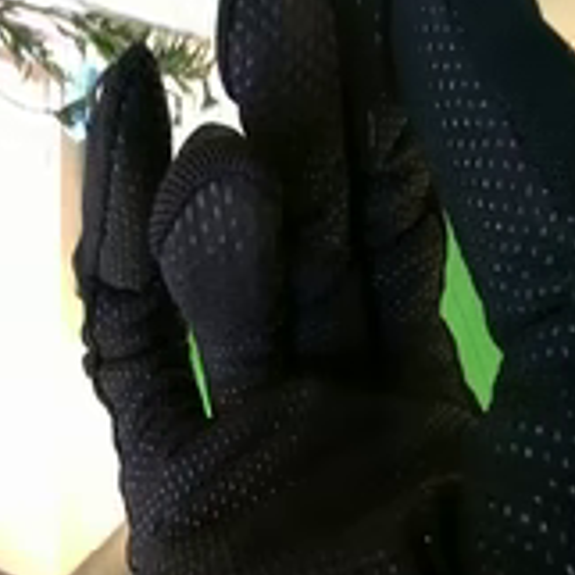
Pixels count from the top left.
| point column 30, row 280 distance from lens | 3.1 m. |
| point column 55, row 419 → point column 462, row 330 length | 3.2 m. |
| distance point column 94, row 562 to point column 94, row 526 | 0.2 m. |
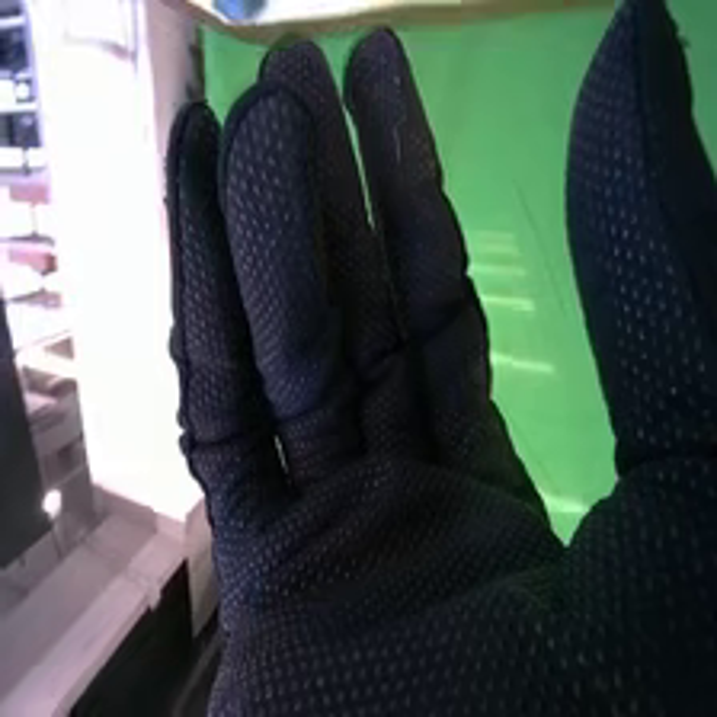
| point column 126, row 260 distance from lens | 3.1 m. |
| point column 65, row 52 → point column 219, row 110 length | 3.0 m. |
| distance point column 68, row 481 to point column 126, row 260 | 1.9 m. |
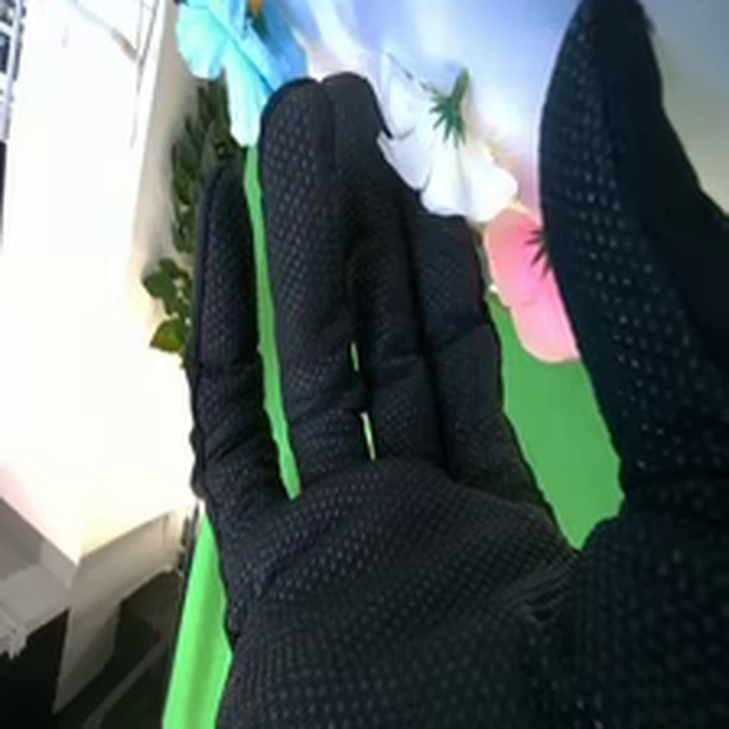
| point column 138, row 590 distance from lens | 3.6 m. |
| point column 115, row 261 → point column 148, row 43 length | 1.0 m. |
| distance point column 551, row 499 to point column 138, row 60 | 3.2 m. |
